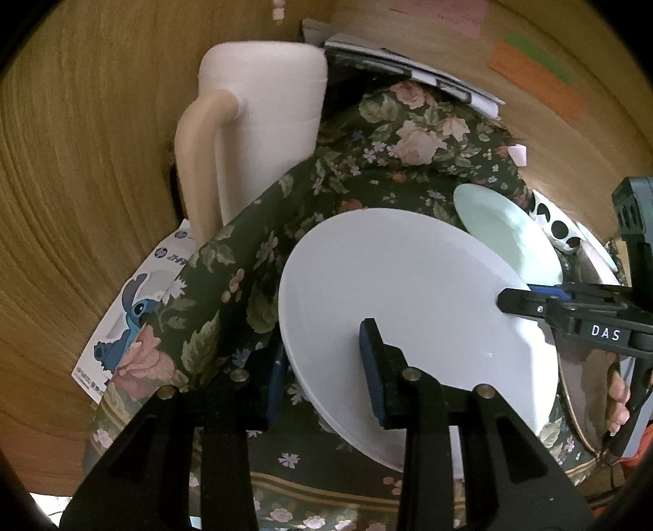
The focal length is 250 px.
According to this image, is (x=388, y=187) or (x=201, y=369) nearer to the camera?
(x=201, y=369)

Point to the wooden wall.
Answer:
[82,163]

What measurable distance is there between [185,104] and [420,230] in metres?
0.193

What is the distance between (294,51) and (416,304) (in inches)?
6.57

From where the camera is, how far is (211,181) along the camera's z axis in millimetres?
104

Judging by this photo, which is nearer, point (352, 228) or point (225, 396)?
point (225, 396)

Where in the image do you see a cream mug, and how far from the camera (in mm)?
(261, 126), 116 mm

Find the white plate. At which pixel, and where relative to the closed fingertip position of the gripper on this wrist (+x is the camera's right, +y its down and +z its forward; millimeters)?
(408, 294), offset (55, -14, 26)

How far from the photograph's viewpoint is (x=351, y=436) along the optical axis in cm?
7.7

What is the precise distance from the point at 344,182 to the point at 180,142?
0.636ft

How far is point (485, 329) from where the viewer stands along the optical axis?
0.475 ft

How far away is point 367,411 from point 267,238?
0.335 feet

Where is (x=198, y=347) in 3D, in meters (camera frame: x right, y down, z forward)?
(-0.055, 0.036, 0.093)

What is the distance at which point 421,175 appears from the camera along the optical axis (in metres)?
0.283

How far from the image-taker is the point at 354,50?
17.0 cm

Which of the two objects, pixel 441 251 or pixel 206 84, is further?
pixel 441 251

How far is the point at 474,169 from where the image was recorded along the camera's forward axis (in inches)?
10.12

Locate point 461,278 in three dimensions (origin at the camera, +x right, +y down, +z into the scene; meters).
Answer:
(0.106, 0.012, 0.173)

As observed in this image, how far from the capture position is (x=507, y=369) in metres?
0.122

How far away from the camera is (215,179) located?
0.107m
